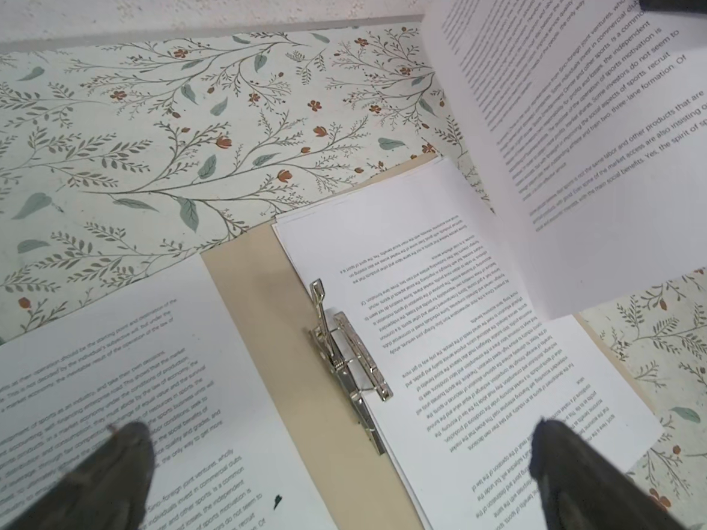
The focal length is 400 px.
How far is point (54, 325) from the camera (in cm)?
30.1
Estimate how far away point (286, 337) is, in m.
0.323
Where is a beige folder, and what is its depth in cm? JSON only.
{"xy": [253, 274], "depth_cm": 34.7}
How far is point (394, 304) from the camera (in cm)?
35.4
